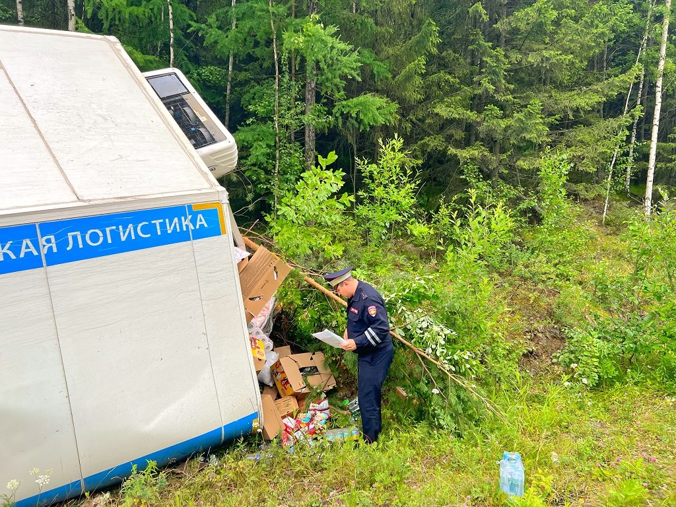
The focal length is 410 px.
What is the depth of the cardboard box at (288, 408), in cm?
425.8
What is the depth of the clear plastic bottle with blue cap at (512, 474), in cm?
301.8
